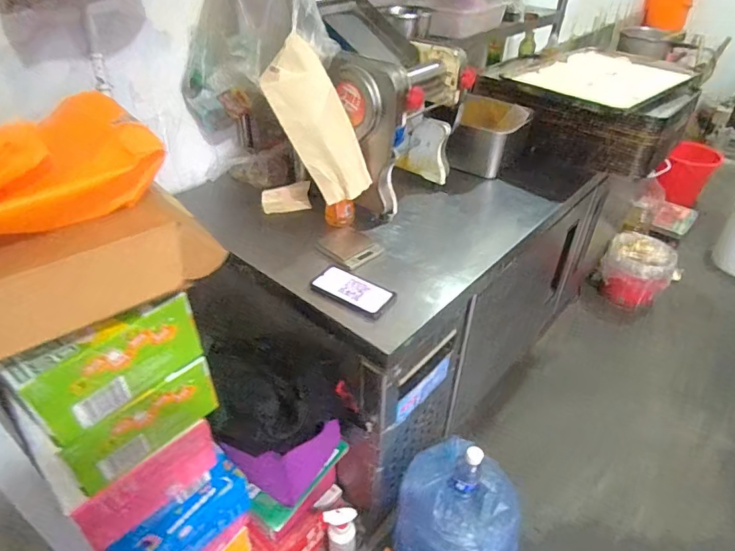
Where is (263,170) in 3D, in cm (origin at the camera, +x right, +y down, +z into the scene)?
(-29.1, -29.4, 132.2)

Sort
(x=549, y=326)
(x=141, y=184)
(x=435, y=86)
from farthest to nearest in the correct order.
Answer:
(x=549, y=326), (x=435, y=86), (x=141, y=184)

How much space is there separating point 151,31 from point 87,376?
2.988ft

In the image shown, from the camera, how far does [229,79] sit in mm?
1153

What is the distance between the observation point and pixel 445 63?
1123mm

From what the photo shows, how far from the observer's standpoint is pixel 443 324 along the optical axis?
98.5 centimetres

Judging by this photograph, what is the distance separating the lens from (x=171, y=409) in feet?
2.173

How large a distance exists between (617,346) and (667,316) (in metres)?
0.379

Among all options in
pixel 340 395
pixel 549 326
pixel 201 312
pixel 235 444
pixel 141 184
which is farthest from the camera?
pixel 549 326

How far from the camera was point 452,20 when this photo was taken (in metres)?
1.538

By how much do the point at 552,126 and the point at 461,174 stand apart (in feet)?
1.044

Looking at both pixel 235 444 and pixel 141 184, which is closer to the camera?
pixel 141 184

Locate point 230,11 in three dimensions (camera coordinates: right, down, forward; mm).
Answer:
(-337, -648, 1159)

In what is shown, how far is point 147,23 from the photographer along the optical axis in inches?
42.87

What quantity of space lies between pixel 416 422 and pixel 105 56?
1.087 metres

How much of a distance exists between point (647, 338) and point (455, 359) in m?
1.274

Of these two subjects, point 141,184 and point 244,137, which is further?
point 244,137

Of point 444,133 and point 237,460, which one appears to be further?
point 444,133

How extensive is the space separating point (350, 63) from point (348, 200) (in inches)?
11.89

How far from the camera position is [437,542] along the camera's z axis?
100.3cm

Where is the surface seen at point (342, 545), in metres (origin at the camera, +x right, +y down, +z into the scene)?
(-0.062, 0.665, 1.162)

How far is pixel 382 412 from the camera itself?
95.9 centimetres

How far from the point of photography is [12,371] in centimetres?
49.3
